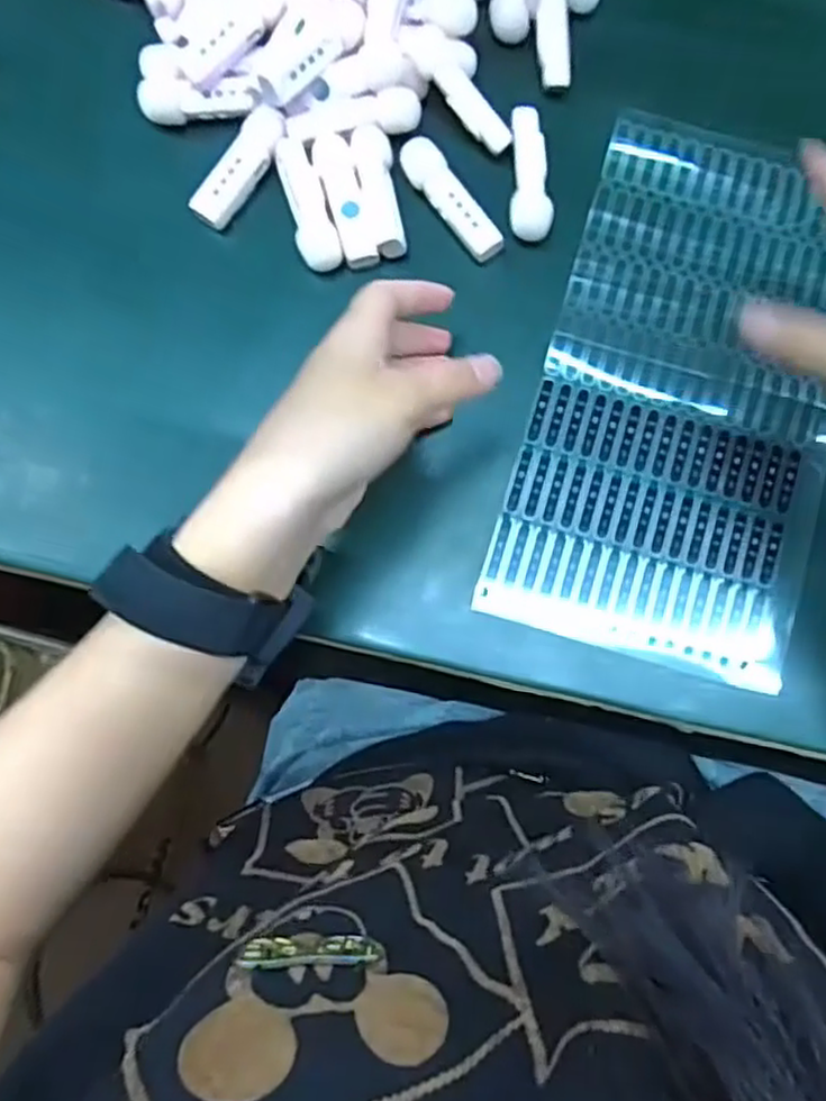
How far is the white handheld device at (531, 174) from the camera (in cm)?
38.6
